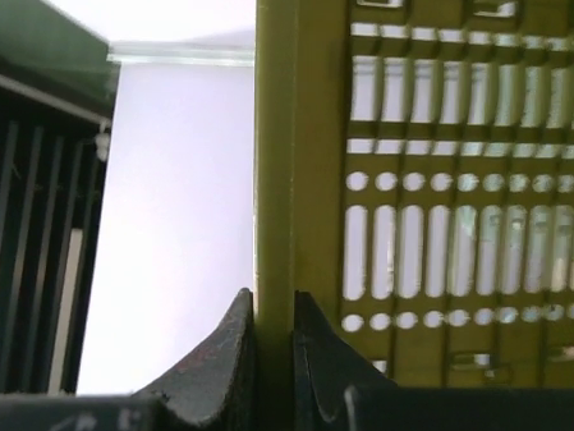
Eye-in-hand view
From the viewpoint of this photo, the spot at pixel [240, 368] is 3.5 inches away.
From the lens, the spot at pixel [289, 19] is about 4.1 inches away.
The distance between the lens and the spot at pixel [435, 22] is 9.3 inches.
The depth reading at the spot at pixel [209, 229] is 38.2 inches.
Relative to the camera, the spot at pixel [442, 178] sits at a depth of 9.9 inches.
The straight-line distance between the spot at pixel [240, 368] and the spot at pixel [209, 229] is 35.1 inches.
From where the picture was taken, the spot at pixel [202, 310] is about 37.9 inches away.
